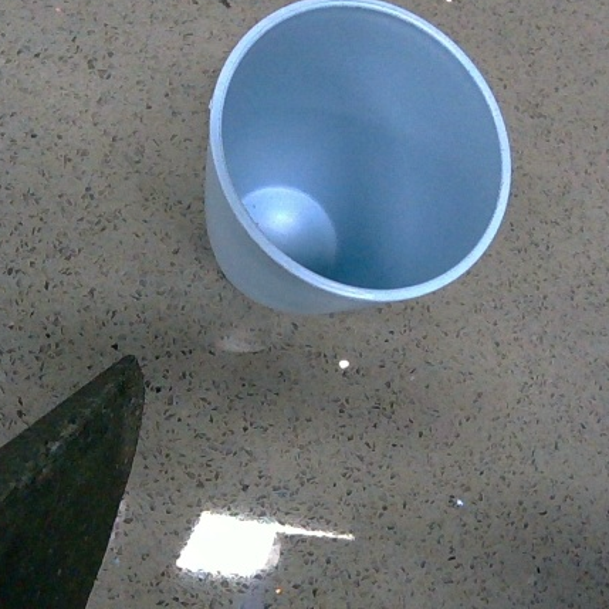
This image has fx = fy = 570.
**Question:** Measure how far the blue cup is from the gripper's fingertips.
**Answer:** 0.122 m.

